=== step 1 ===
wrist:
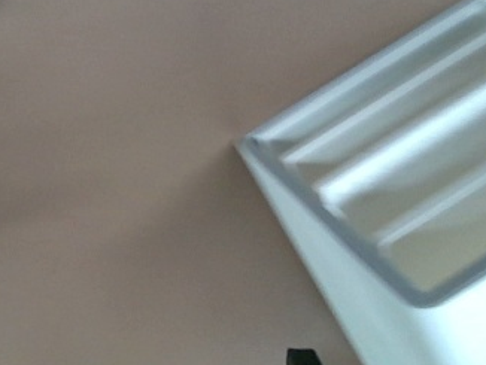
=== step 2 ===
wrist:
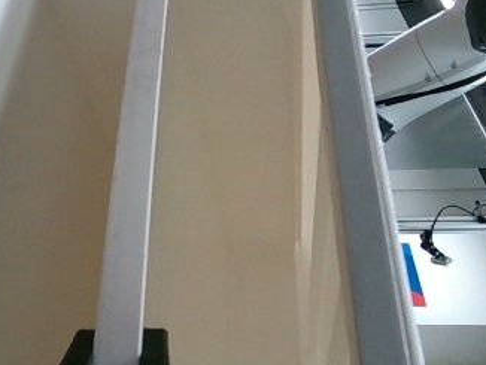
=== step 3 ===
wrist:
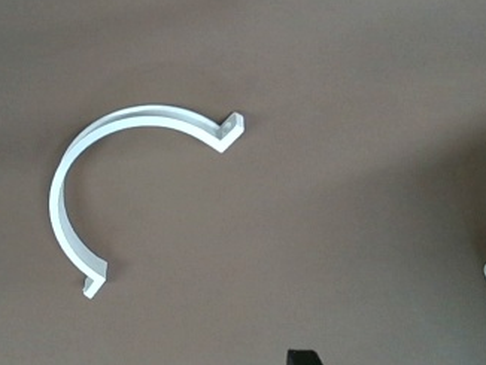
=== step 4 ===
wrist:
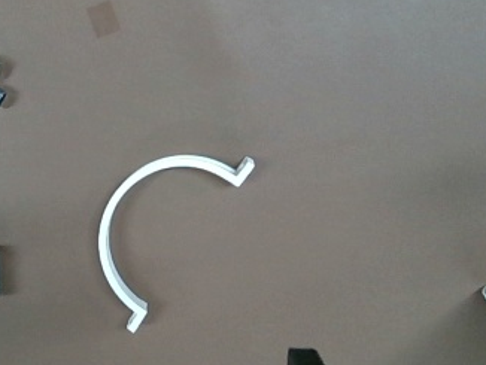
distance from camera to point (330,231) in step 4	57.8 cm
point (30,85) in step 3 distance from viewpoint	40.7 cm
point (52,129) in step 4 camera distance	52.7 cm
